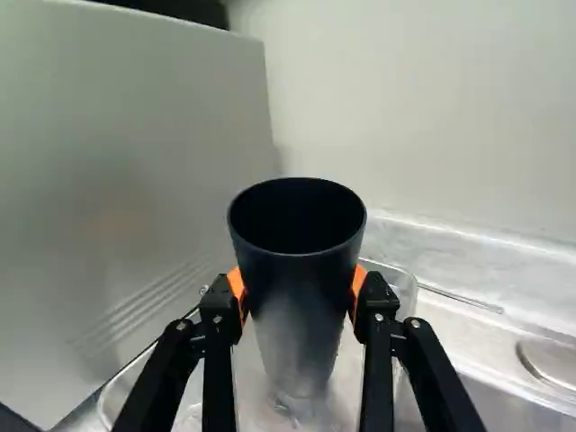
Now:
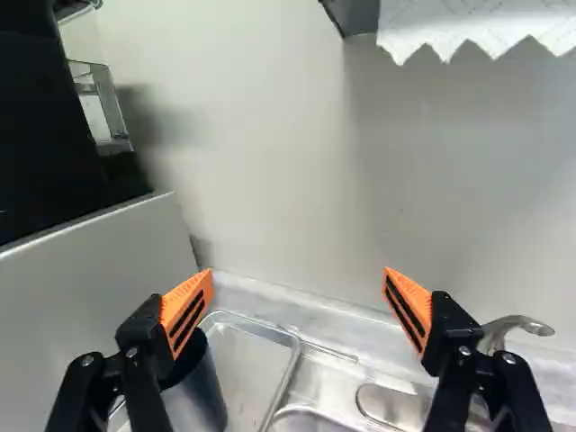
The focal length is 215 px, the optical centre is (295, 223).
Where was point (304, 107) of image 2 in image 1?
out of view
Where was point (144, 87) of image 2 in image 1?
out of view
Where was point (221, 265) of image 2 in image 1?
hidden
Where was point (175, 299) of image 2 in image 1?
moved
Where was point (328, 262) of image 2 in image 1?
[477, 158]
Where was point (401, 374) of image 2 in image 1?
[575, 332]
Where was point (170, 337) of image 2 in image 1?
on the gripper
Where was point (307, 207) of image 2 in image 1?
[466, 57]
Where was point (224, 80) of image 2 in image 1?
out of view
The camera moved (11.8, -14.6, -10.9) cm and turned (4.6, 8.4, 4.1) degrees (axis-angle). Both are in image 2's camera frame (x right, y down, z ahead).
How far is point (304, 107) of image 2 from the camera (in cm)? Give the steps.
Same point in image 1: out of view, so can't triangulate
Estimated depth ≈ 31.4 cm
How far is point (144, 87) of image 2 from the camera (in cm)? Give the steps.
Same point in image 1: out of view, so can't triangulate
Estimated depth ≈ 40.5 cm
